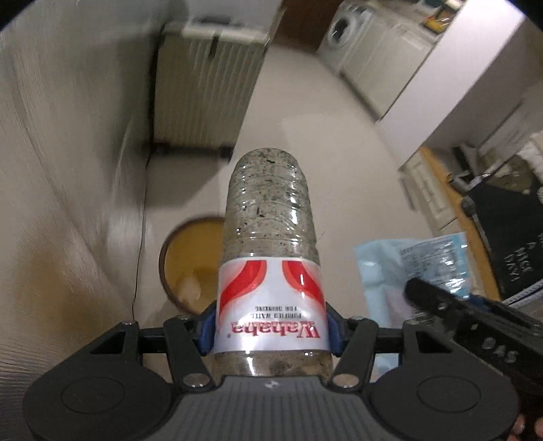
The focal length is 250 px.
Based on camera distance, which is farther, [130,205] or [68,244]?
[130,205]

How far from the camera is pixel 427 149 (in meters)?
1.265

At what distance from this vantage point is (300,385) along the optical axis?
0.060m

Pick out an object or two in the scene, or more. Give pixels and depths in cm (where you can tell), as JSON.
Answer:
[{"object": "black board", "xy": [509, 230]}, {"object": "round brown trash bin", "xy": [185, 264], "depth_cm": 66.4}, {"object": "bag", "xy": [407, 268], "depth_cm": 16.9}, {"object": "dirty clear plastic bottle", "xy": [269, 244]}]

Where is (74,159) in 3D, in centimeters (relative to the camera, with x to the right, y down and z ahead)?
(-23.3, -10.4, 22.0)

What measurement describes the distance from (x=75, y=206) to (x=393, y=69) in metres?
2.037

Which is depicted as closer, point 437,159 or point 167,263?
point 167,263

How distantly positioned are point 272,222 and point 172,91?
818 millimetres

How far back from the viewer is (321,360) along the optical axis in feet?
0.329

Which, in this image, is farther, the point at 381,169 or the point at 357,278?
the point at 381,169

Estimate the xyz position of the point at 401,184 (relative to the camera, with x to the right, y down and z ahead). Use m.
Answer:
(0.814, -0.395, 1.393)

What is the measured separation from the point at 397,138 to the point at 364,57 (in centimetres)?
92.1

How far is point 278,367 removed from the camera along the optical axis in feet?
0.305

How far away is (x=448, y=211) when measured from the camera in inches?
44.72

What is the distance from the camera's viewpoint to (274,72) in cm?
163.3

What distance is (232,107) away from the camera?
79.4cm

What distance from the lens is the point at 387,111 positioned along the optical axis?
4.970ft

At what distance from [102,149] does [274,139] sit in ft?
3.250
